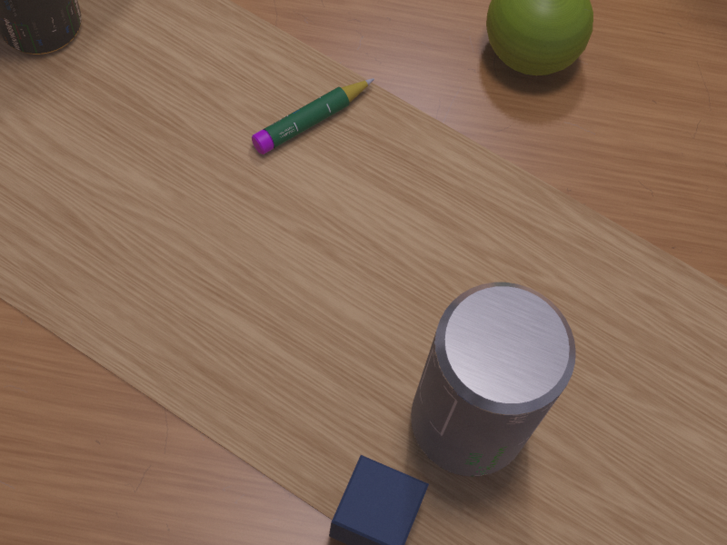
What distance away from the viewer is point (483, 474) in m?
0.596

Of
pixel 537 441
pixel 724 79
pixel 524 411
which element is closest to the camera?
pixel 524 411

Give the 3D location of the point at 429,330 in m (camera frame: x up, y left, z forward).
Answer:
(-0.034, -0.038, 0.637)

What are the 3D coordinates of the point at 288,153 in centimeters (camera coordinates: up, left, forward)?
(7.4, 4.7, 68.1)

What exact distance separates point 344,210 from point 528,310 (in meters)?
0.186

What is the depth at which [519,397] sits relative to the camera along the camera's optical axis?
495 mm

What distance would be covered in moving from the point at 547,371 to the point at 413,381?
136mm

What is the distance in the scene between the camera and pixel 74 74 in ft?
2.284

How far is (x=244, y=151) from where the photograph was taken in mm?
680

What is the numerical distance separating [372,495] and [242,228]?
19.0cm

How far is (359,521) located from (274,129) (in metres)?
0.252

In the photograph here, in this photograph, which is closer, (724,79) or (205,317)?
(205,317)

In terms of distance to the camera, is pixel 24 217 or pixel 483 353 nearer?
pixel 483 353

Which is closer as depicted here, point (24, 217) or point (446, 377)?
point (446, 377)

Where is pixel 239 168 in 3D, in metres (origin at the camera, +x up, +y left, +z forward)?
(0.064, 0.077, 0.675)

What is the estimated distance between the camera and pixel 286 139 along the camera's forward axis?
26.66 inches

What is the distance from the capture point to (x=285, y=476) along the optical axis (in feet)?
1.957

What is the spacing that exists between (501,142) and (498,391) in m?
0.244

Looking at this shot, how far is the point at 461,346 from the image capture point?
19.81 inches

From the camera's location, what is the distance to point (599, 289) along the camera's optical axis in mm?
655

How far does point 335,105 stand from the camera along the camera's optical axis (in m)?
0.685

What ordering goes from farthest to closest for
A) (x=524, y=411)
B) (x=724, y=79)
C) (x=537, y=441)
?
(x=724, y=79)
(x=537, y=441)
(x=524, y=411)

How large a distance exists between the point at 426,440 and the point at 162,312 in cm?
17.2
